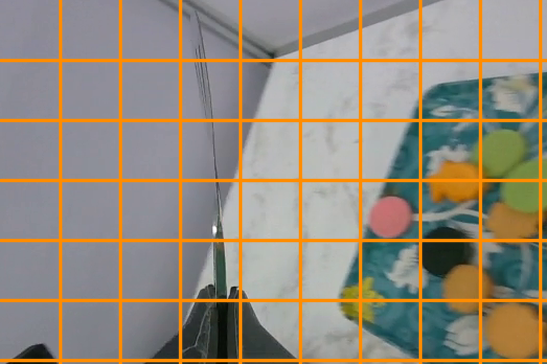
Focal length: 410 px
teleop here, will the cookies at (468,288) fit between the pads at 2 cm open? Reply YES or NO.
NO
